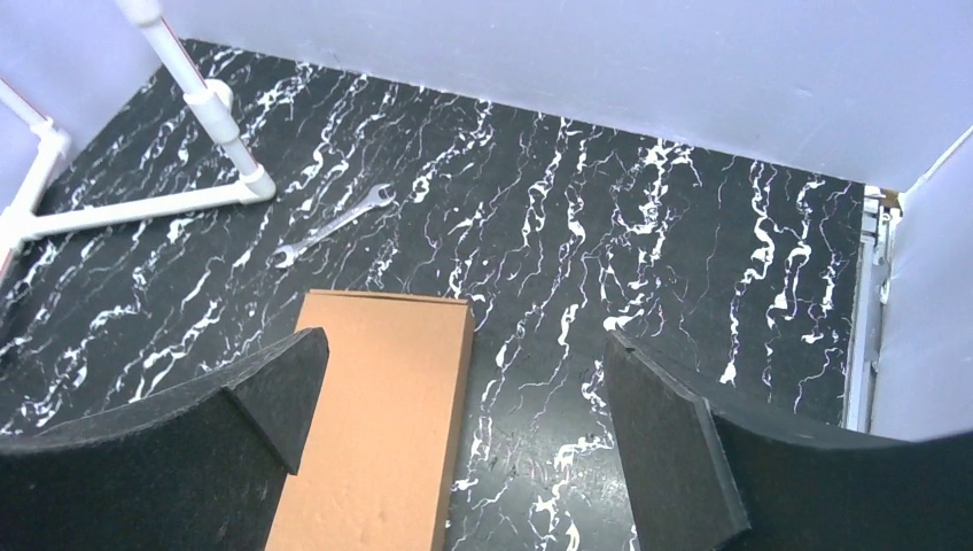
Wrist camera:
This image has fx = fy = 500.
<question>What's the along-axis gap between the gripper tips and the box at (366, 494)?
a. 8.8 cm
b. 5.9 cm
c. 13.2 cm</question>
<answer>b</answer>
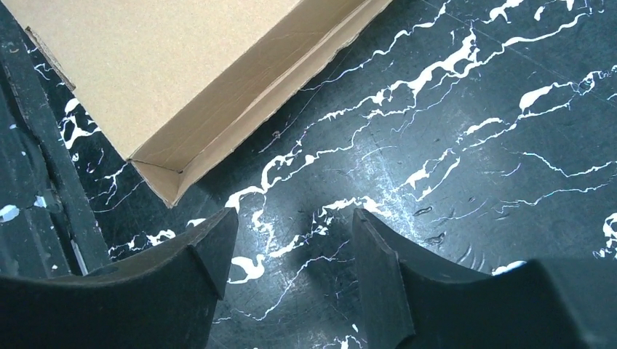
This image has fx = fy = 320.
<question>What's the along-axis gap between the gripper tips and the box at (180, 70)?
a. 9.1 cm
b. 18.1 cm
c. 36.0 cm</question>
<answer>a</answer>
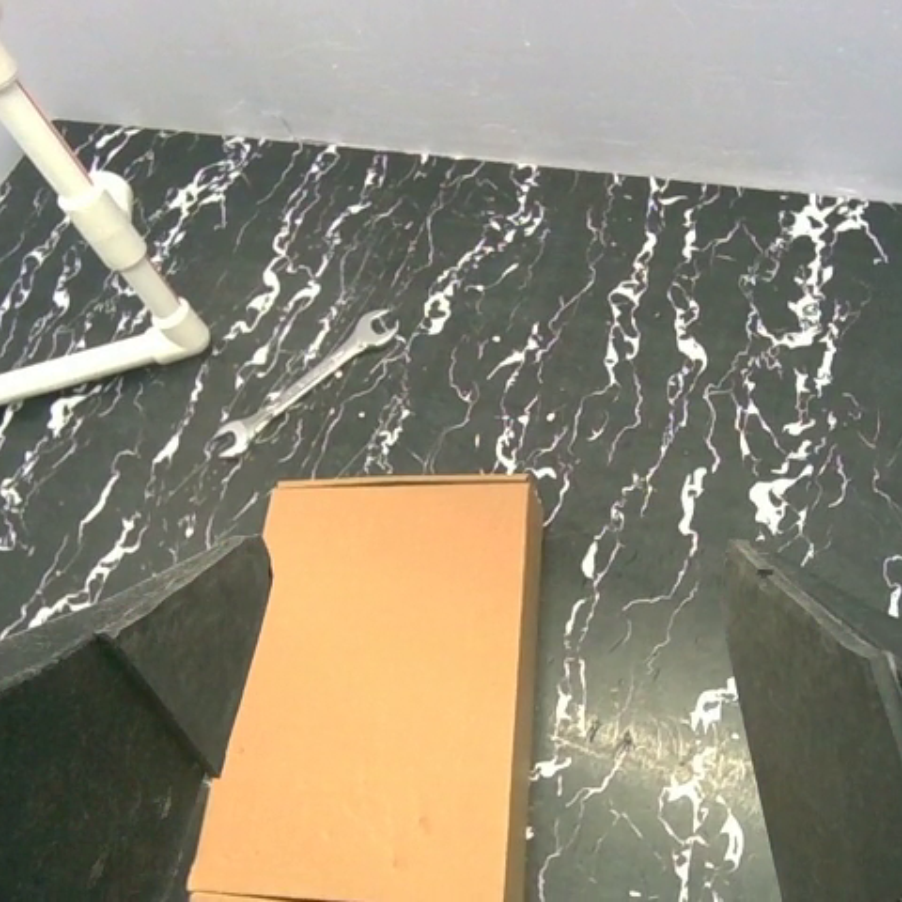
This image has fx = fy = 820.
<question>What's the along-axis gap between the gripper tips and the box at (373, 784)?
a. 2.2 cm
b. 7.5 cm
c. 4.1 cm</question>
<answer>b</answer>
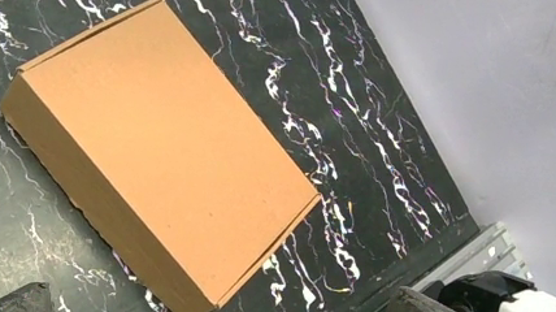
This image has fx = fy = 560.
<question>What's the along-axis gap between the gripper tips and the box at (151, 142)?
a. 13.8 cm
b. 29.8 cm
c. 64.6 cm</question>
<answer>b</answer>
